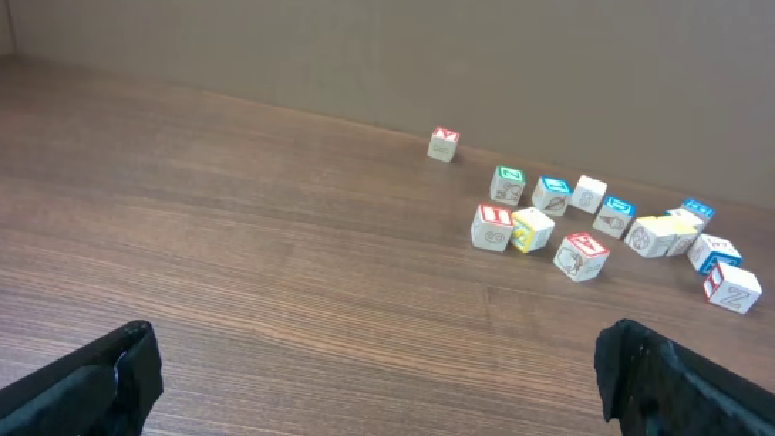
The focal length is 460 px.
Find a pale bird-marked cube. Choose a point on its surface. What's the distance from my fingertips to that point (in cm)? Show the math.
Where the fingertips would meet: at (382, 345), depth ~ 9.5 cm
Pale bird-marked cube: at (582, 253), depth ~ 40.7 cm
Ahead = object depth - fingertip depth = 40.7 - 9.5 = 31.2 cm
Right of the fingertips ~ 17.3 cm
Down from the fingertips ~ 3.0 cm
Total distance = sqrt(ahead**2 + right**2 + down**2) = sqrt(31.2**2 + 17.3**2 + 3.0**2) = 35.8 cm
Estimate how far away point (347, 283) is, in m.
0.358
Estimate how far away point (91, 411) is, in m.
0.074
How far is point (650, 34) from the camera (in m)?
0.547
